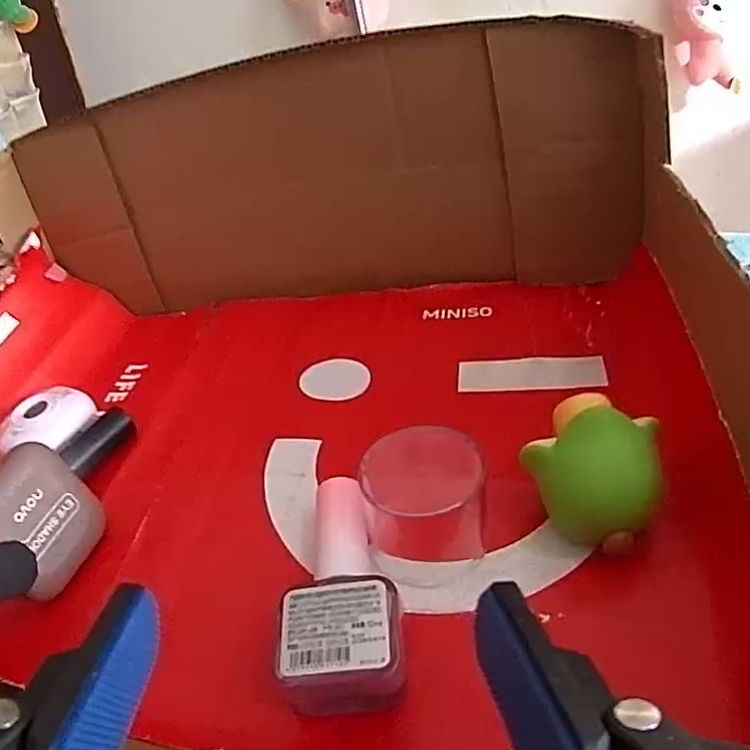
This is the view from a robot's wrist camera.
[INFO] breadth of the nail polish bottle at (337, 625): 1.3 in.
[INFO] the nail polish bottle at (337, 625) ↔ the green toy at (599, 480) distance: 3.4 in.
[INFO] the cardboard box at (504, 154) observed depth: 10.3 in.
